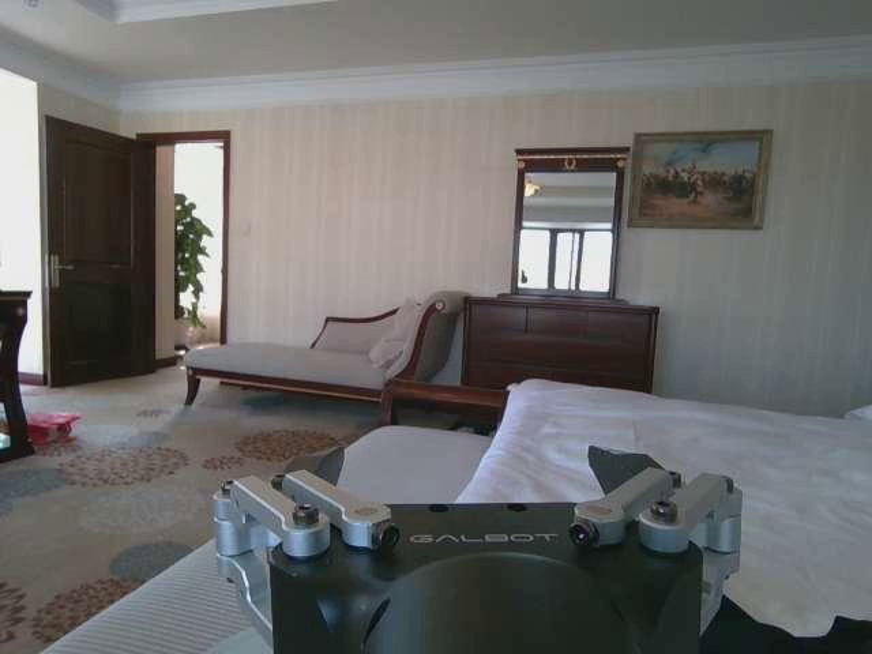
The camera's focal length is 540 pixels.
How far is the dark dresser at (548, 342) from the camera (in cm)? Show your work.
Actual span ≈ 111.9 cm
Opposite edges: (464, 340), (654, 345)
Span in pixels = √((654 - 464)² + (345 - 340)²) = 190 px
Distance from the camera = focal length · actual span / span in pixels = 540 · 111.9 / 190 = 318.0 cm
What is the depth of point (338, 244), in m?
4.072
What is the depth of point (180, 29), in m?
3.360
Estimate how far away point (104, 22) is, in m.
3.328
